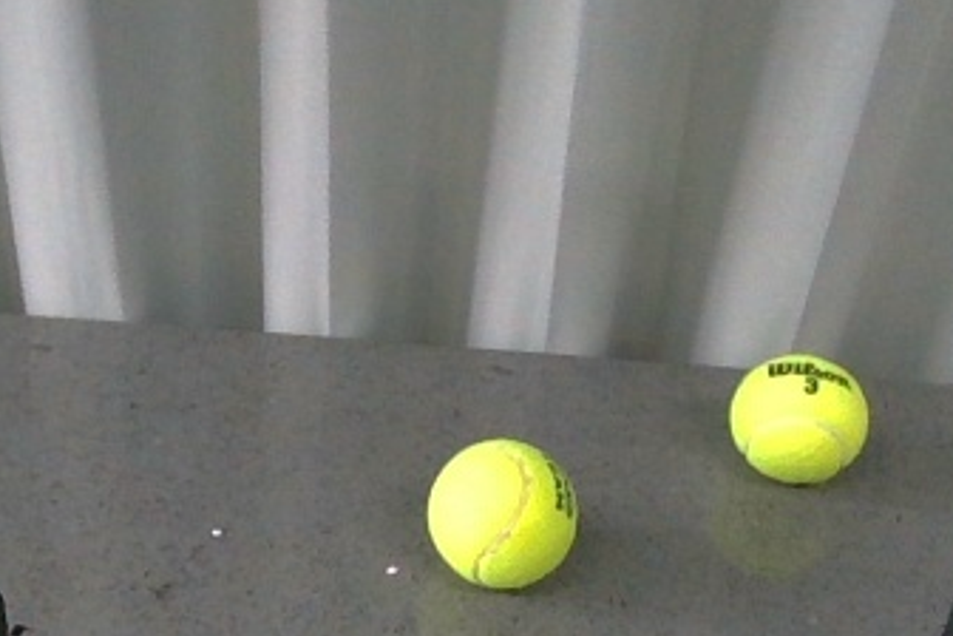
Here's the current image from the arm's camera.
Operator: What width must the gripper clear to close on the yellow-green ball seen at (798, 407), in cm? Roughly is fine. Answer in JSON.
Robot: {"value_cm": 7}
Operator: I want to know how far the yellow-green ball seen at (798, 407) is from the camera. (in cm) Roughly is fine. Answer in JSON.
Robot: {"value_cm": 58}
